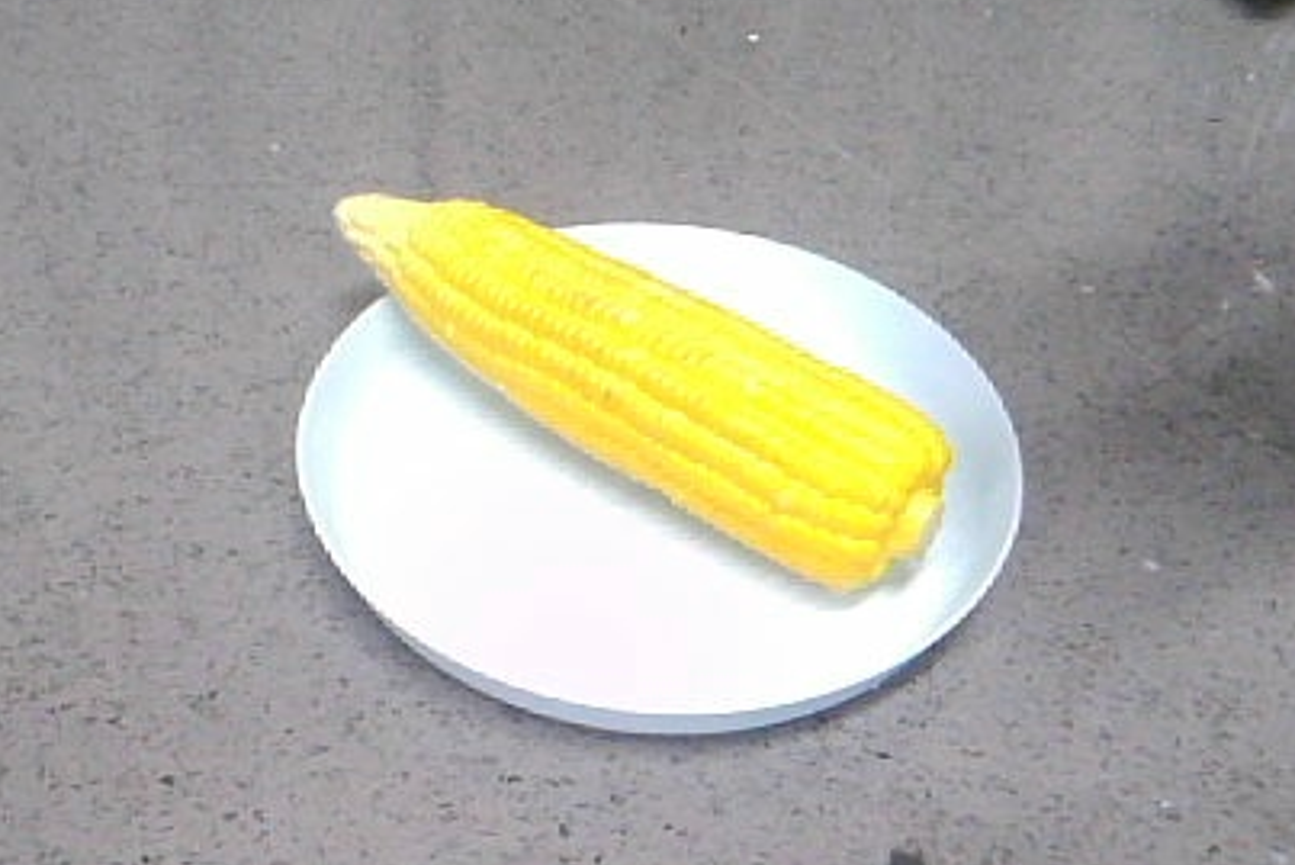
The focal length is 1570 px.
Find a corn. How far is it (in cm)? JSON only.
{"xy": [766, 438], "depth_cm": 36.4}
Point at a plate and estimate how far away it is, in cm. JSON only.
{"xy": [544, 577], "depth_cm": 38.8}
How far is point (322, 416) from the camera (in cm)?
40.5
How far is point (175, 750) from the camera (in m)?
0.356
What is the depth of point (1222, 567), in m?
0.396
